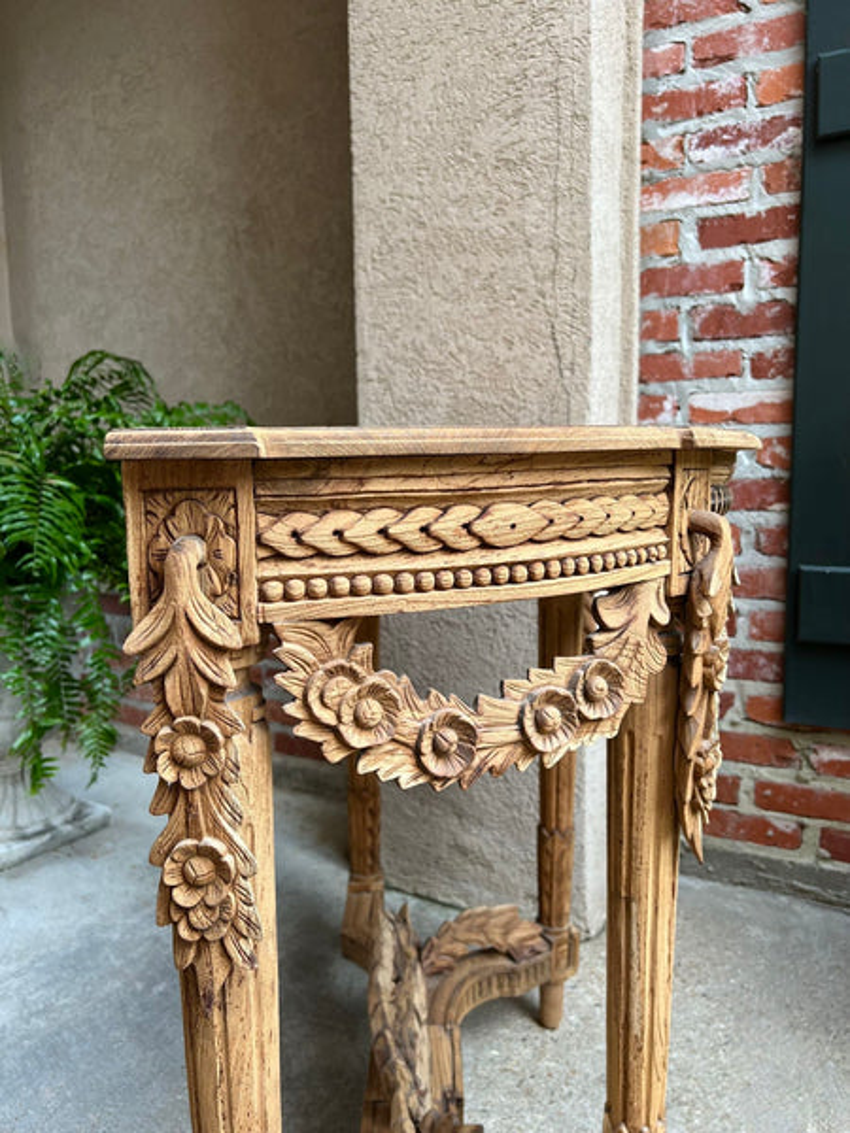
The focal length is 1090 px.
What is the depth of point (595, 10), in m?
1.35
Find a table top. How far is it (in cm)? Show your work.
Pixel: (412, 442)
Edge pixels: (106, 448), (758, 442)
Span in the image = √((758 − 106)² + (448 − 442)²) = 652 px
Physical span ≈ 42.5 cm
Distance from the camera = focal length × physical span ÷ span in the image = 1090 × 42.5 ÷ 652 = 71.1 cm
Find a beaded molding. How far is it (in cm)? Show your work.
Pixel: (454, 576)
Edge pixels: (261, 595), (665, 558)
Span in the image = √((665 − 261)² + (595 − 558)²) = 406 px
Physical span ≈ 28.8 cm
Distance from the camera = focal length × physical span ÷ span in the image = 1090 × 28.8 ÷ 406 = 77.3 cm
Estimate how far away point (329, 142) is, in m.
1.95
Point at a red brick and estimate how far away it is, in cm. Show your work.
Pixel: (748, 38)
Edge pixels: (694, 53), (803, 25)
Span in the image = √((803 − 694)² + (53 − 25)²) = 113 px
Physical span ≈ 16.0 cm
Distance from the camera = focal length × physical span ÷ span in the image = 1090 × 16.0 ÷ 113 = 154.3 cm
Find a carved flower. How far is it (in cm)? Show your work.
Pixel: (201, 888)
Edge pixels: (195, 839), (204, 939)
Span in the image = √((204 − 195)² + (939 − 839)²) = 100 px
Physical span ≈ 6.7 cm
Distance from the camera = focal length × physical span ÷ span in the image = 1090 × 6.7 ÷ 100 = 73.0 cm
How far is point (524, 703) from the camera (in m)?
0.81
